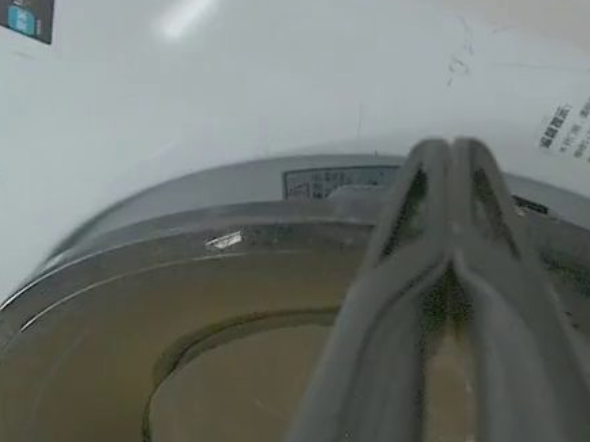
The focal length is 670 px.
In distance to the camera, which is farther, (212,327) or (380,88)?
(212,327)

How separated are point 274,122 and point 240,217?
41mm

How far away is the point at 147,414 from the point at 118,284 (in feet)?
0.515

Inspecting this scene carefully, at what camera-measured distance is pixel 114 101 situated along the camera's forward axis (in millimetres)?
295

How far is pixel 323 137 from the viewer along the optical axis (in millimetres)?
278

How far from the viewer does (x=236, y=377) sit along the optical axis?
0.421 metres

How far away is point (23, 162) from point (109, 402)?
0.508 ft

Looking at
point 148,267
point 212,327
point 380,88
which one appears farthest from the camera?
point 212,327

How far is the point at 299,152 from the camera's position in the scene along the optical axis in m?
0.286

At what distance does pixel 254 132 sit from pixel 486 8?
109 millimetres

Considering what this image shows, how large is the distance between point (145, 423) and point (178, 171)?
211mm

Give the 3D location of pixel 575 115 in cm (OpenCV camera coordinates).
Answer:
(10.8, -4.0, 24.2)

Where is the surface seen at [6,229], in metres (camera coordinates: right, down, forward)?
(-0.144, 0.002, 0.380)

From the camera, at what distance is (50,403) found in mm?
413

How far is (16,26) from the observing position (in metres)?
0.291

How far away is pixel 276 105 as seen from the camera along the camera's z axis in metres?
0.273

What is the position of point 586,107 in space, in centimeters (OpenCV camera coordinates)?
(11.1, -4.2, 23.8)

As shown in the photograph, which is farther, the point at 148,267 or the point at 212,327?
the point at 212,327

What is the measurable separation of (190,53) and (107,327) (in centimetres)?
15.6

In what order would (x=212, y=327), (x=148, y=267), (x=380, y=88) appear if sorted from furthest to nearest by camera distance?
(x=212, y=327) → (x=148, y=267) → (x=380, y=88)

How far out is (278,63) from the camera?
0.852 ft

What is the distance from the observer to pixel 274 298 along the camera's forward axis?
31.6 cm
